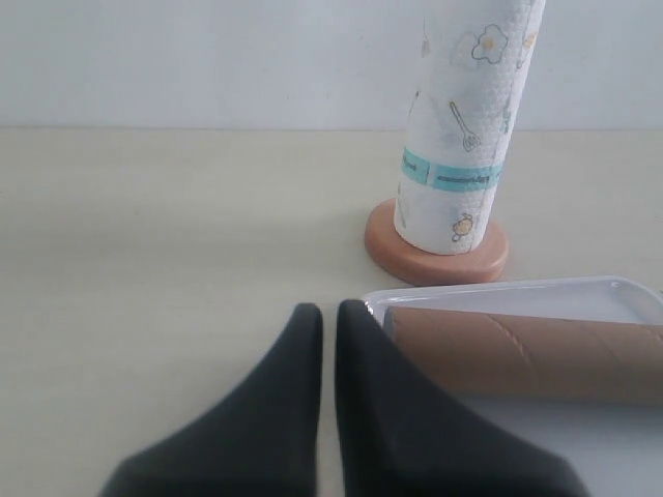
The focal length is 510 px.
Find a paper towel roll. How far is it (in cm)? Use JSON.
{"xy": [478, 46], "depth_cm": 31.9}
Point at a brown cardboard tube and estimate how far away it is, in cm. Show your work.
Location: (472, 352)
Endpoints: (521, 396), (527, 317)
Span in pixels = √((527 − 521)² + (396 − 317)²) = 79 px
Real span ≈ 4.9 cm
Distance = focal length × real span ÷ span in pixels = 510 × 4.9 ÷ 79 = 31.6 cm
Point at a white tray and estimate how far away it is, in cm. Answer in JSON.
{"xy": [611, 444], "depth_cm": 31.6}
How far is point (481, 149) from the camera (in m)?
0.369
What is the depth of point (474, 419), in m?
0.070
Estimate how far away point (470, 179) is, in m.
0.385
